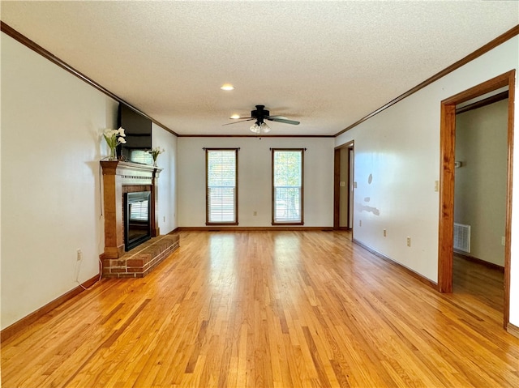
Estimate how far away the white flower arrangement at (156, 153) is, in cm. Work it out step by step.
Opposite edges: (151, 156), (163, 149)
Actual size ~ 27.4 cm
Size in the image = sqrt((163 - 151)**2 + (156 - 149)**2) = 14 px
Focal length ~ 300 px
Depth = focal length * actual size / size in the image = 300 * 27.4 / 14 = 587.1 cm
